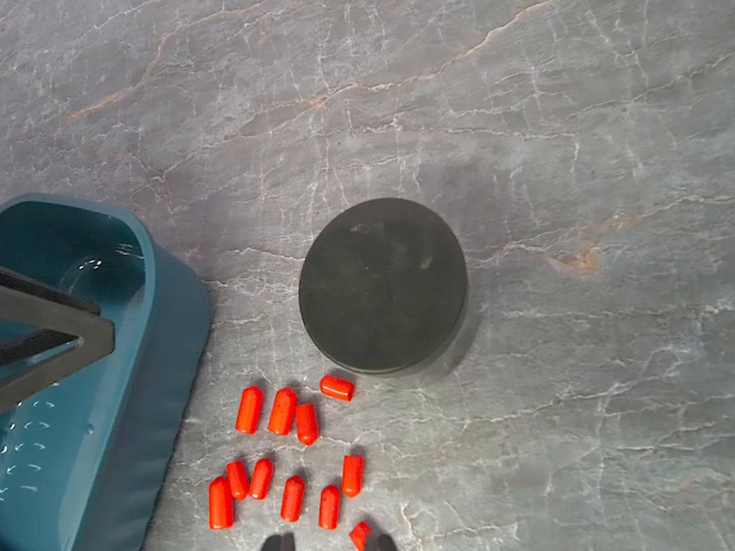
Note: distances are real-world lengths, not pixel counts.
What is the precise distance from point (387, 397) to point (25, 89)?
43.8 centimetres

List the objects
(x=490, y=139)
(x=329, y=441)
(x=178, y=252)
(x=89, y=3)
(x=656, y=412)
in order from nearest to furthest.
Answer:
(x=656, y=412) → (x=329, y=441) → (x=490, y=139) → (x=178, y=252) → (x=89, y=3)

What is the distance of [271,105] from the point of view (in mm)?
302

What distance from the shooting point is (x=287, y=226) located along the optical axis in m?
0.269

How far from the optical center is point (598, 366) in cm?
20.1

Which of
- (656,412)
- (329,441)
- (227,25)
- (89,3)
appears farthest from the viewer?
(89,3)

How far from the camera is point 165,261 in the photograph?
0.222 metres

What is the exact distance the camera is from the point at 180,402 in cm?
23.8

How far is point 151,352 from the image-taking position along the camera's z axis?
0.206 m

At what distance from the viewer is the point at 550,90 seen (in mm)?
248

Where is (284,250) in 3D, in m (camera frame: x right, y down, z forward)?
(-0.051, -0.013, 0.265)

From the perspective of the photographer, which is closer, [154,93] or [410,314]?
[410,314]

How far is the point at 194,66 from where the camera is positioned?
1.105ft

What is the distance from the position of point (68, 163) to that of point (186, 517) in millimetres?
285

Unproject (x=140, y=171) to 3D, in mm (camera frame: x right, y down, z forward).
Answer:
(-170, -72, 322)

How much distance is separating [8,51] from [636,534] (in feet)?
2.010

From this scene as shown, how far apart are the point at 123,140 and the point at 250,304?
0.184 metres

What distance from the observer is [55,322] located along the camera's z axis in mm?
181

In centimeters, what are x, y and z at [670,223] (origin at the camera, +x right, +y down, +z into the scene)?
(13.2, -2.0, 21.2)

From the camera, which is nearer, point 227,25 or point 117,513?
point 117,513

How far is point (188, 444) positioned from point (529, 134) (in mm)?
245

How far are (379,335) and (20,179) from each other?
0.376 metres
